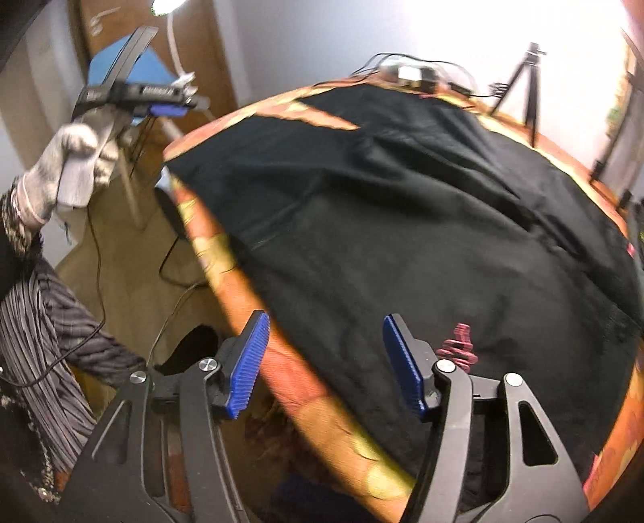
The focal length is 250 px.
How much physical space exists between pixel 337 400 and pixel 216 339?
1.501 ft

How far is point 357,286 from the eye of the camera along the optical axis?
16.1cm

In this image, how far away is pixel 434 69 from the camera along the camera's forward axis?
405 mm

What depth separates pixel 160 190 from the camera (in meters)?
0.527

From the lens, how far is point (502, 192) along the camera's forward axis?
0.591ft

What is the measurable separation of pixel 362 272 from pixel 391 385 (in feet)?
0.250

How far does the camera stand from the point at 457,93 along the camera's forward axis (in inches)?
16.39

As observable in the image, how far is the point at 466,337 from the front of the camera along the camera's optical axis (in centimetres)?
13.0

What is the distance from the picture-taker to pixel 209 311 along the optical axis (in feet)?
1.884

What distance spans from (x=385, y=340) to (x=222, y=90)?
6.049ft

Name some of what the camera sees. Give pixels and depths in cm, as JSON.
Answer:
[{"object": "pants", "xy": [403, 221], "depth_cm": 18.8}, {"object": "pink logo", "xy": [457, 346], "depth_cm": 12.8}]

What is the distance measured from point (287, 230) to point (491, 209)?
0.568 ft

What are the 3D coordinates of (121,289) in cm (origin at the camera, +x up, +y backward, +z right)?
(-9.7, -65.6, -68.8)

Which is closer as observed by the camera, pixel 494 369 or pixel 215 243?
pixel 494 369

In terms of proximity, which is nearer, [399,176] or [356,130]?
[399,176]

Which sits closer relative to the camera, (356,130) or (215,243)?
(215,243)

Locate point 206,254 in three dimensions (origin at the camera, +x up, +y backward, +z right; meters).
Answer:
(0.007, -0.198, -0.098)

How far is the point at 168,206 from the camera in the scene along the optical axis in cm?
59.2
